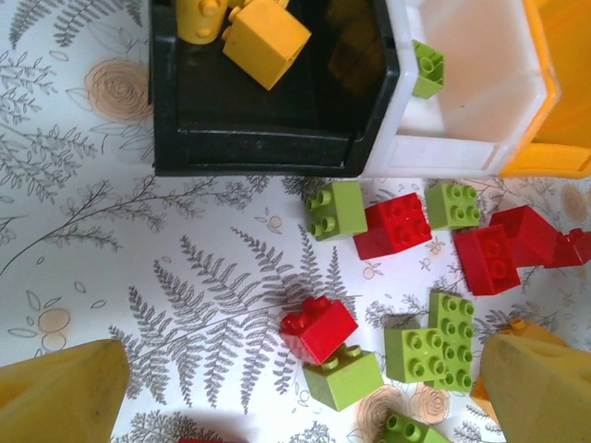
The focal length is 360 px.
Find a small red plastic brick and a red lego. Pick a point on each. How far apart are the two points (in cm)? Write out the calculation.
Small red plastic brick: at (485, 254), depth ~ 26.3 cm
Red lego: at (397, 223), depth ~ 21.5 cm
Difference across the image ~ 8.1 cm
Depth difference = 26.3 - 21.5 = 4.8 cm
Distance = sqrt(difference across the image**2 + depth difference**2) = sqrt(8.1**2 + 4.8**2) = 9.4 cm
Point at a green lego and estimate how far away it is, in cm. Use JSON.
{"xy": [349, 376], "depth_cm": 19.0}
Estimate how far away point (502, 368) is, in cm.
8.5
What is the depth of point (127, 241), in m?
0.190
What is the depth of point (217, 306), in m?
0.201
